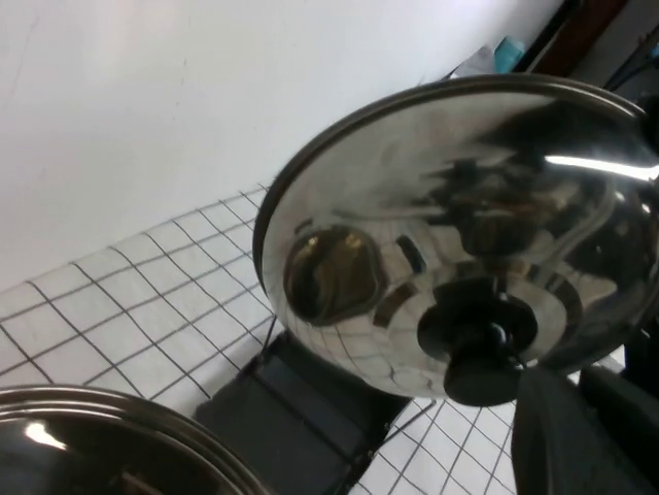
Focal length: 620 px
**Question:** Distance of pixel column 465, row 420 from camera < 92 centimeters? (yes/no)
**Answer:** yes

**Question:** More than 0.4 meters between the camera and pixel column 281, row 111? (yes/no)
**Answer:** yes

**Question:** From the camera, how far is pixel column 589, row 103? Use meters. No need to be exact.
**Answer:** approximately 0.23 meters

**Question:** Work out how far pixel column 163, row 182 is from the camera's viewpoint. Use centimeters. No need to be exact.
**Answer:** approximately 58 centimeters

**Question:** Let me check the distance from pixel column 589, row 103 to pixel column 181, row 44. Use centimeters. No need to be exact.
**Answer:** approximately 31 centimeters

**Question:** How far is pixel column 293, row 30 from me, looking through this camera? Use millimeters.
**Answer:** approximately 559 millimeters

